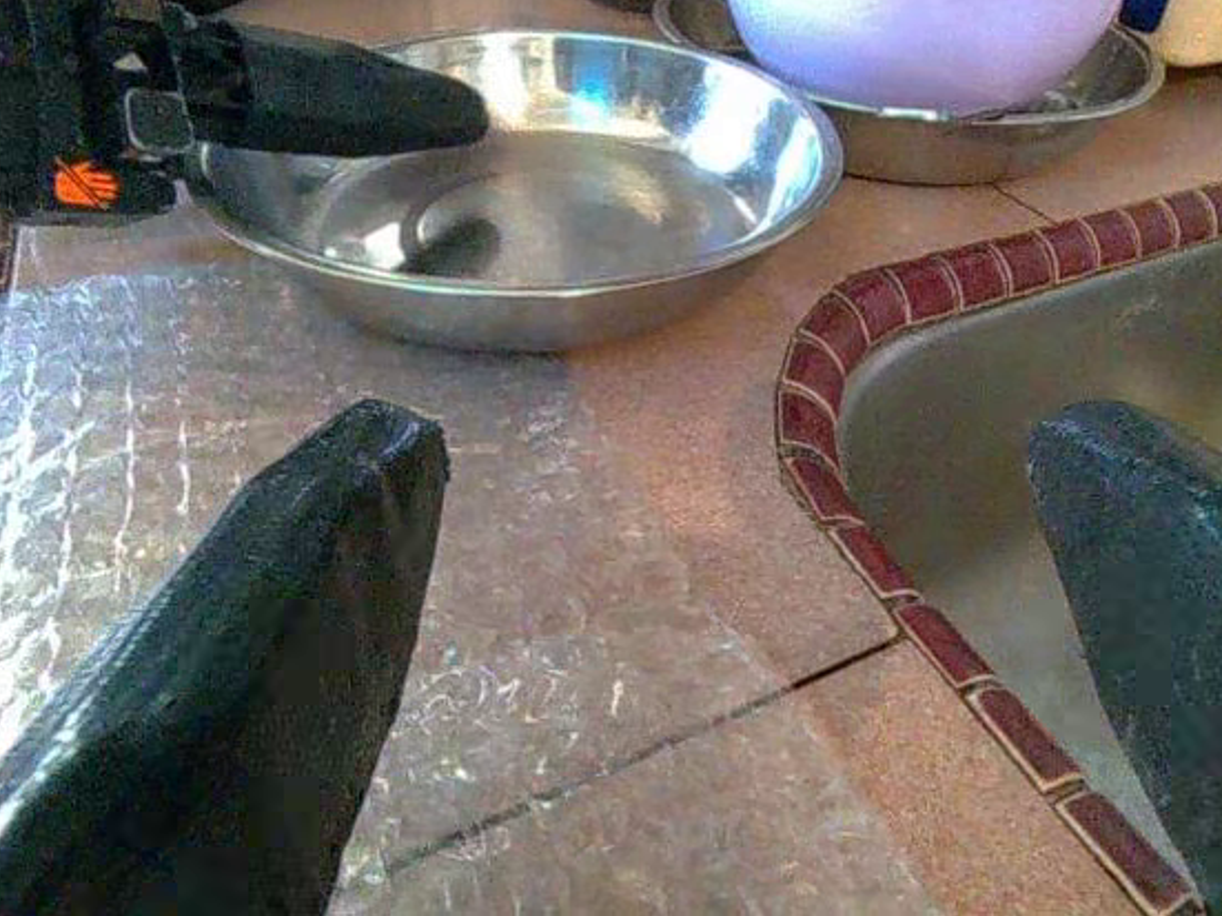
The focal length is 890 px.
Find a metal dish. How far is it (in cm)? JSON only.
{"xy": [637, 169], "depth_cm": 27.6}
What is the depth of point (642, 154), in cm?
28.0
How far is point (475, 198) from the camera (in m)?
0.259
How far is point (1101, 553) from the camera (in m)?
0.085
